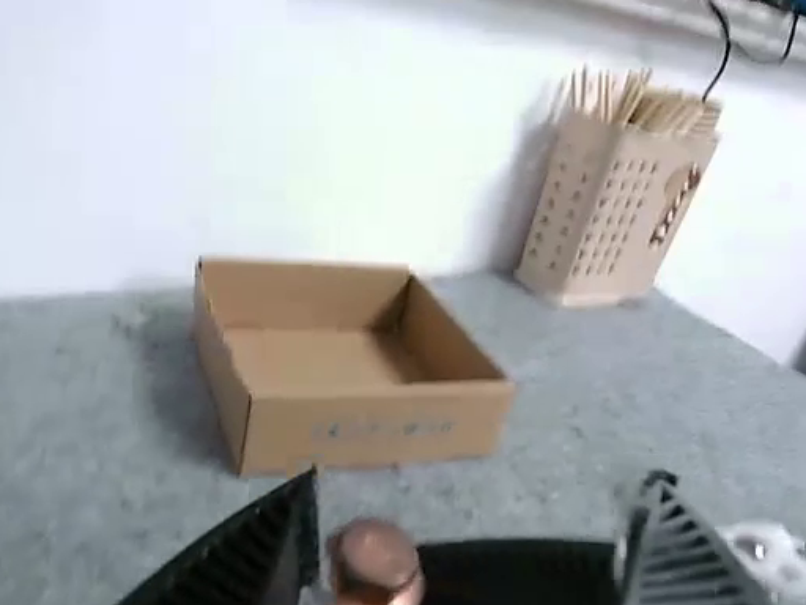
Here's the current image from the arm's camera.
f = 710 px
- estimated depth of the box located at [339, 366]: 46 cm.
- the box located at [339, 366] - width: 17 cm.
